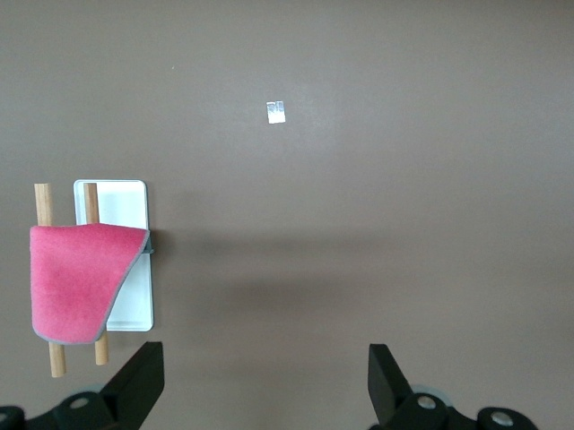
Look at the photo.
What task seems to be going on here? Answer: The gripper may be arranging or picking up the items on the left, but the exact task isn't clear.
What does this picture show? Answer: A pink cloth lies across two wooden sticks and part of a white tray on a plain grey-brown surface, with two black gripper fingers at the bottom edge and a small whitish square further up.
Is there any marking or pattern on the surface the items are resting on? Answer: It is mostly plain, with some soft, dark, blurry streaks like shadows across it.
How far are the small white tag at (276, 111) and the tray at (131, 291) from each other? Measure in metres. Use a full sentence. Answer: The tray at (131, 291) lies at a distance from the small white tag at (276, 111) of about 0.364 meters.
